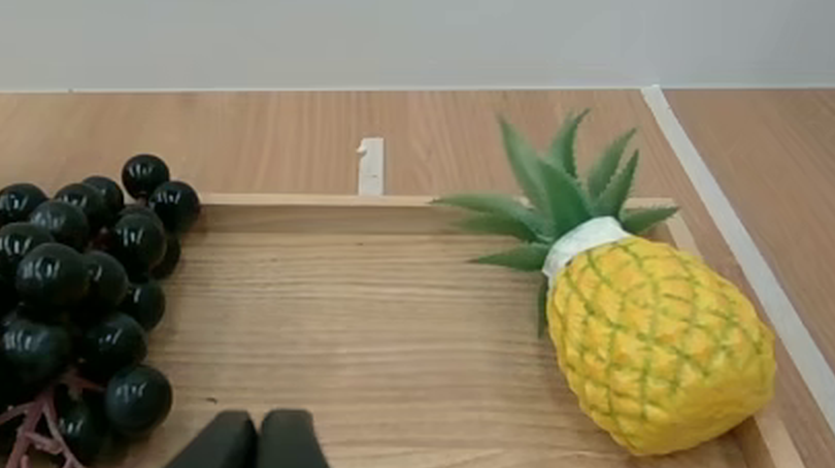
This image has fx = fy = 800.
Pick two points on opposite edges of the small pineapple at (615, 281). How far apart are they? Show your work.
Physical size ≈ 13.2 cm
Edges: (507, 125), (720, 433)
Size in the image = √((720 − 507)² + (433 − 125)²) = 374 px
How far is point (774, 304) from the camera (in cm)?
32.0
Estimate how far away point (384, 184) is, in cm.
39.8
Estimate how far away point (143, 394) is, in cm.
23.4
